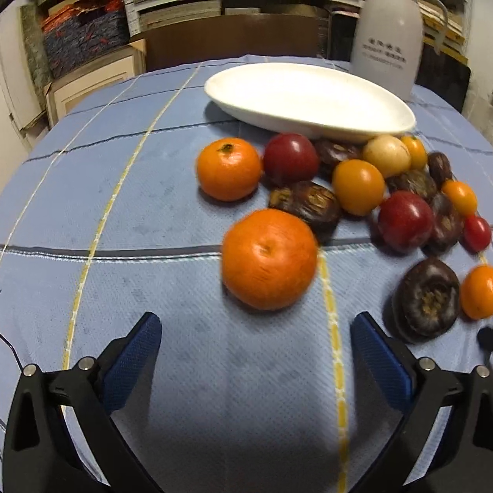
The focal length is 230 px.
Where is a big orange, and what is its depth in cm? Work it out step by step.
Location: (269, 259)
Opposite edges: (267, 310), (270, 208)
Apparent size = √((270 - 267)² + (310 - 208)²) = 102 px
Actual size ≈ 4.5 cm
Distance = focal length · actual size / apparent size = 230 · 4.5 / 102 = 10.1 cm
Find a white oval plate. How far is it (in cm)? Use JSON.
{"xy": [308, 101], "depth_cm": 25.7}
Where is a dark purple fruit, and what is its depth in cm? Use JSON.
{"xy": [426, 300], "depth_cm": 9.4}
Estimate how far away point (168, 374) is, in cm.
9.9
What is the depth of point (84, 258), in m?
0.137
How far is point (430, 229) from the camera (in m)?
0.116
